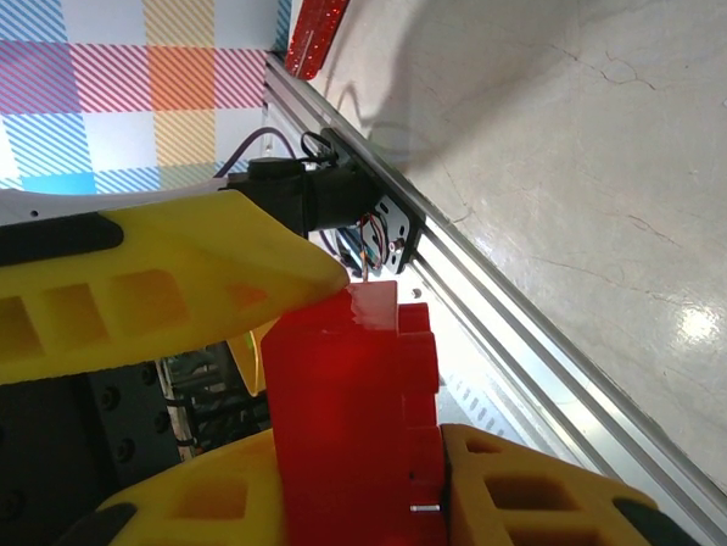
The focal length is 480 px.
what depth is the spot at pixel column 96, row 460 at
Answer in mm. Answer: 126 millimetres
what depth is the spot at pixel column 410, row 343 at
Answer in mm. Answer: 74 millimetres
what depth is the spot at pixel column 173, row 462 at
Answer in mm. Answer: 148 millimetres
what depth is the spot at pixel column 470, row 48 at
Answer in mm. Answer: 343 millimetres
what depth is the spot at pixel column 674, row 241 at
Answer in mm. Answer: 245 millimetres
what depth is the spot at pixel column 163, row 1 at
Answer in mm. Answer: 586 millimetres
